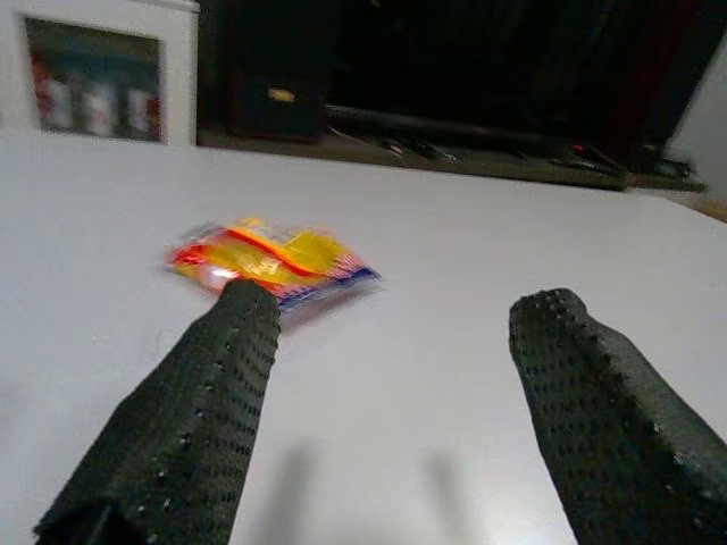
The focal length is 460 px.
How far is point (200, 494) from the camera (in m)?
0.062
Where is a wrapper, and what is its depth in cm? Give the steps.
Pixel: (274, 259)
Edge pixels: (176, 247), (358, 280)
Span in the image = sqrt((358 - 176)^2 + (280 - 247)^2) = 185 px
Physical span ≈ 12.9 cm
Depth = focal length * physical span / span in the image = 460 * 12.9 / 185 = 32.1 cm
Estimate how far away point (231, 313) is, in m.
0.083
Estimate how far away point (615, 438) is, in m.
0.065
